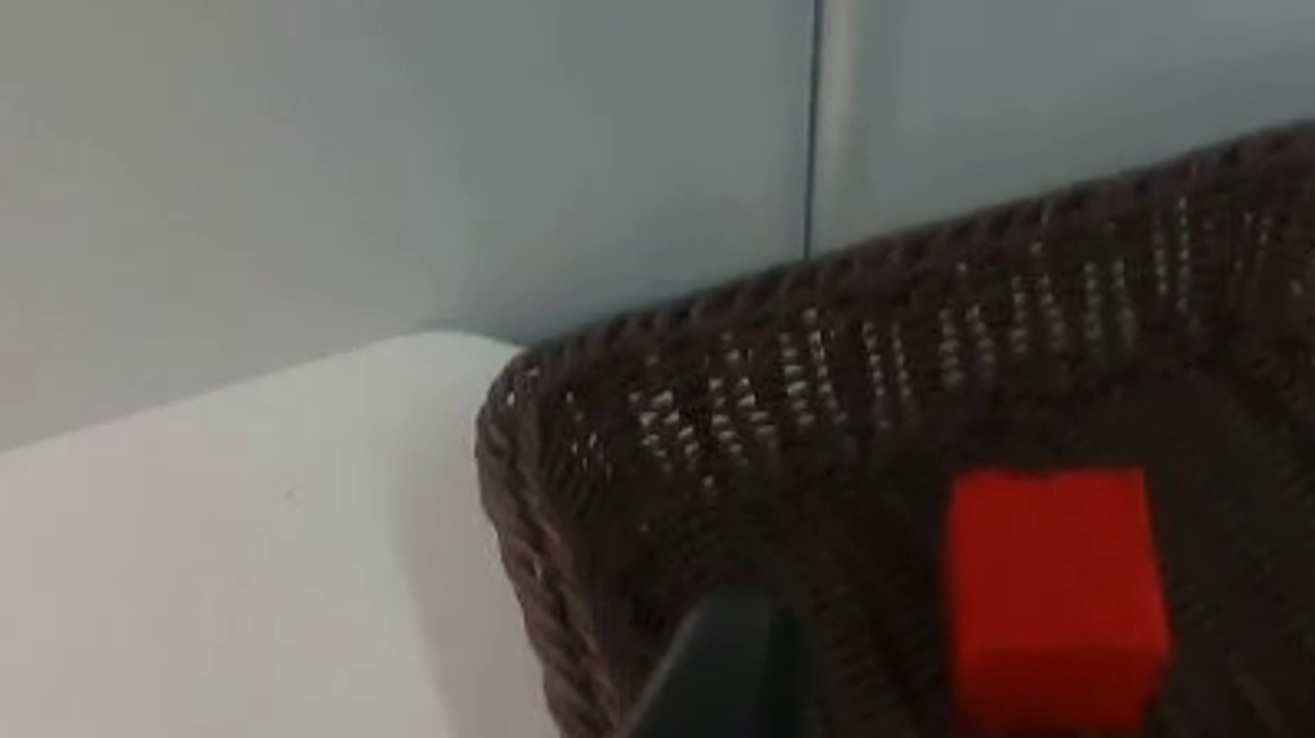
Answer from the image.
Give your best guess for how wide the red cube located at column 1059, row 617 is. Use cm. 5.2 centimetres.
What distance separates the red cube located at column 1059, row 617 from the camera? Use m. 0.491 metres.
